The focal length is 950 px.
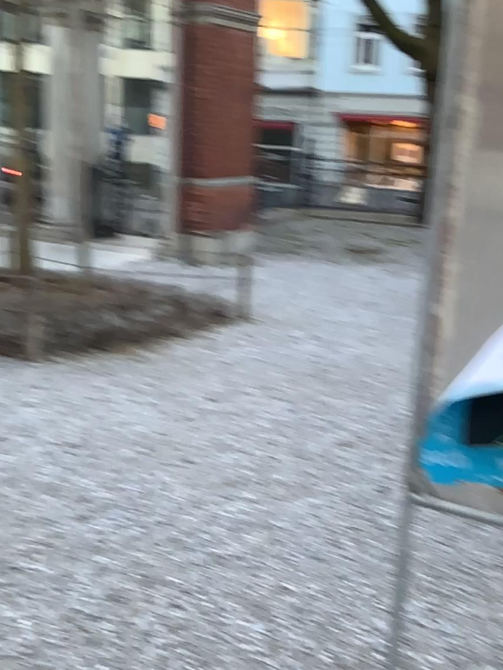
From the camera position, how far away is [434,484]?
154cm

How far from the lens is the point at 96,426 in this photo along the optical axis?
4988mm

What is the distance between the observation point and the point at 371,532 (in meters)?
3.78

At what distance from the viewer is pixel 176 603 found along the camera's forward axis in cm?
313

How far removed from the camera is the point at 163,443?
475 centimetres

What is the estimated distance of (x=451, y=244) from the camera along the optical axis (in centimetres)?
146

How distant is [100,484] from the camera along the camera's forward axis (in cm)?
418

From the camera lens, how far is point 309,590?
326cm

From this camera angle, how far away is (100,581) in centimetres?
326
